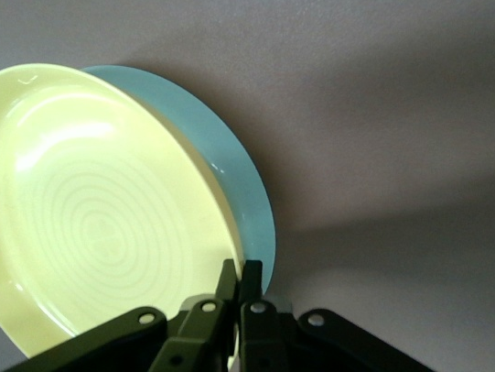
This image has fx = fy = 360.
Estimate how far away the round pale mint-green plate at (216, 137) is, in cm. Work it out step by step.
Real span ≈ 11.9 cm
Edge pixels: (130, 68), (275, 244)
Span in the image = √((275 − 130)² + (244 − 68)²) = 228 px
Depth = focal length × real span / span in the image = 360 × 11.9 / 228 = 18.8 cm
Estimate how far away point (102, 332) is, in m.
0.104
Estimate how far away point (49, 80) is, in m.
0.165
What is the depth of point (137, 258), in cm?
19.0
